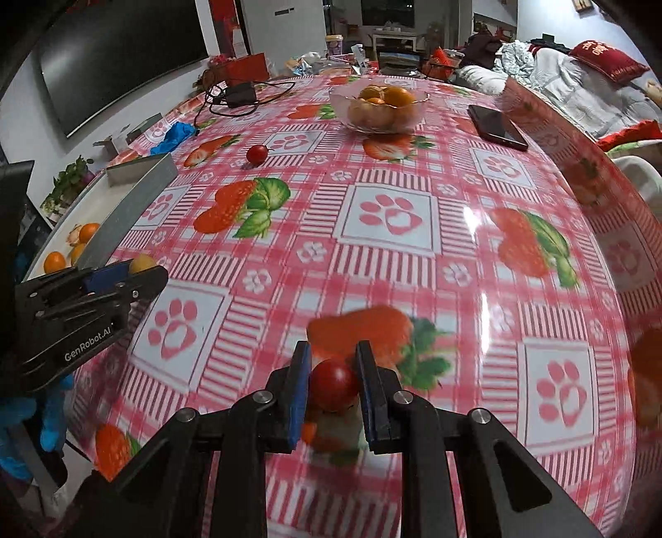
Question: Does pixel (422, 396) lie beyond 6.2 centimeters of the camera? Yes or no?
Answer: Yes.

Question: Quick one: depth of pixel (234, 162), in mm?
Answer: About 258 millimeters from the camera.

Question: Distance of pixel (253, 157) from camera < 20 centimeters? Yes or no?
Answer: No.

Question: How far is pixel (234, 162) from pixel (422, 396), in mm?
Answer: It's about 292 millimeters.

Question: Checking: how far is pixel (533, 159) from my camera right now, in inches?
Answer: I'd say 9 inches.

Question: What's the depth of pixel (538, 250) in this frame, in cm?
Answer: I'd say 15 centimeters.

